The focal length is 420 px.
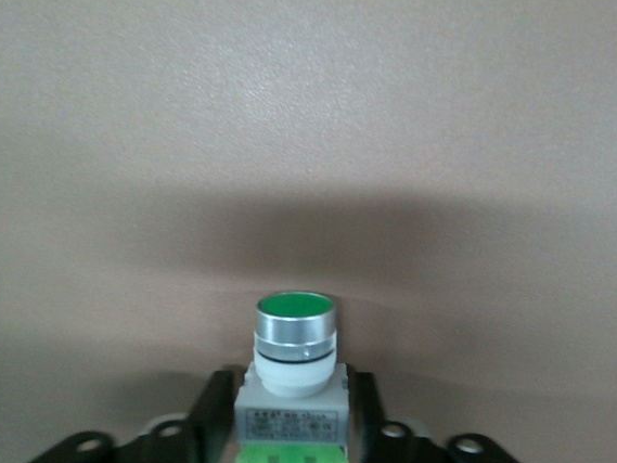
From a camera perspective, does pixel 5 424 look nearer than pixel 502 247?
No

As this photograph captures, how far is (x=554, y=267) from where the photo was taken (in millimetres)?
146

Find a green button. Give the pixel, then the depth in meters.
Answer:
(294, 378), 0.134 meters

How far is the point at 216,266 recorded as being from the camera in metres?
0.151

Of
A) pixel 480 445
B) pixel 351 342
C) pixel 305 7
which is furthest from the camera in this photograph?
pixel 351 342

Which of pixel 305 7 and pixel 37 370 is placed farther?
pixel 37 370

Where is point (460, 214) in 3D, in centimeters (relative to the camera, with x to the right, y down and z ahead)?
(5.2, -0.6, 14.4)

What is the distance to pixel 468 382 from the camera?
0.156 m

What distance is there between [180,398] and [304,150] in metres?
0.105

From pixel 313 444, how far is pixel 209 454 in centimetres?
3.3

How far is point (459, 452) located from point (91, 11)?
16.9 centimetres

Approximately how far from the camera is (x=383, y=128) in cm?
13.9

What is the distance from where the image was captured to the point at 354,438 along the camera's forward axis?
0.506ft

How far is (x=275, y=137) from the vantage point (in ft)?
0.464

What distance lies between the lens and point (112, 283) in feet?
0.504

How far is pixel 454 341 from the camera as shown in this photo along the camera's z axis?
153 mm

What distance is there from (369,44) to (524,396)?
139mm

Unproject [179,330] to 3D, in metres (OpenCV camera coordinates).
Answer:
(-0.048, 0.037, 0.156)
